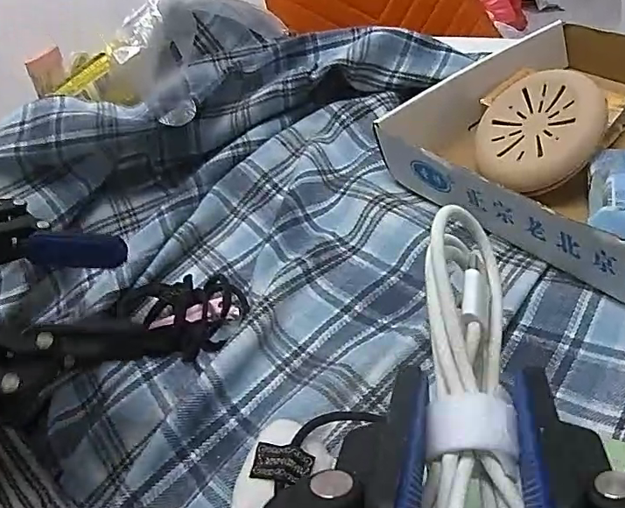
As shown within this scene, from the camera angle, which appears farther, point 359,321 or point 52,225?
point 52,225

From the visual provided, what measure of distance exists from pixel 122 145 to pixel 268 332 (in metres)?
0.211

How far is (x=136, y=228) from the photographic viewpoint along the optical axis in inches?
15.36

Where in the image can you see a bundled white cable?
(466, 325)

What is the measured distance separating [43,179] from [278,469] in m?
0.294

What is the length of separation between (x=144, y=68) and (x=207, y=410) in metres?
0.247

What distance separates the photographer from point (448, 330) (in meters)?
0.124

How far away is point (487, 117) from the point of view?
0.974ft

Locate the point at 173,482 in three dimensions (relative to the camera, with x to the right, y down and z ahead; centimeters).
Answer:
(-6.6, 9.7, 21.6)

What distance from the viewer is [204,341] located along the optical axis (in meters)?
0.270

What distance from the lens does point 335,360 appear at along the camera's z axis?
229 mm

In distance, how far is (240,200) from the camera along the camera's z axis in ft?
1.189

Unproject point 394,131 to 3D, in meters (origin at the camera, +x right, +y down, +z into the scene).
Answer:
(0.047, -0.072, 0.311)

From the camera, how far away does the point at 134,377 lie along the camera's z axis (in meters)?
0.273

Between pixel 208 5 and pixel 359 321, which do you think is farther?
pixel 208 5

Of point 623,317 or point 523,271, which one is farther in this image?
point 523,271

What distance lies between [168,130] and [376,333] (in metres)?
0.241

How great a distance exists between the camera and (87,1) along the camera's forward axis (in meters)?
1.473
